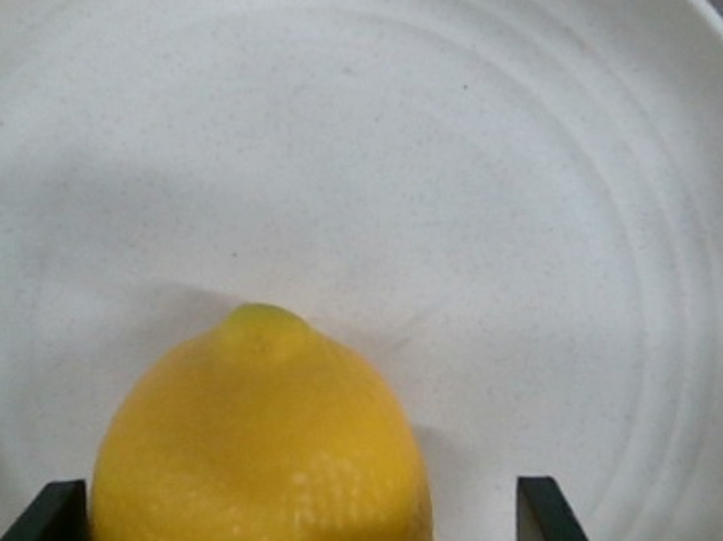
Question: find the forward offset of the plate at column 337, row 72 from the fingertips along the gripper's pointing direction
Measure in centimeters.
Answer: Around 2.0 centimeters to go.

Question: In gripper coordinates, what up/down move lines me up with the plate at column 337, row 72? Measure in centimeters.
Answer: Shift 9.0 centimeters up.

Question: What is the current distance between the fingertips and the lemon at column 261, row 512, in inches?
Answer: Approximately 1.4 inches.

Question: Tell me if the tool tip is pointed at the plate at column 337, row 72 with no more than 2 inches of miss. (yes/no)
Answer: No.

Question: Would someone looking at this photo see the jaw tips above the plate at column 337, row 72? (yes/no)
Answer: No.

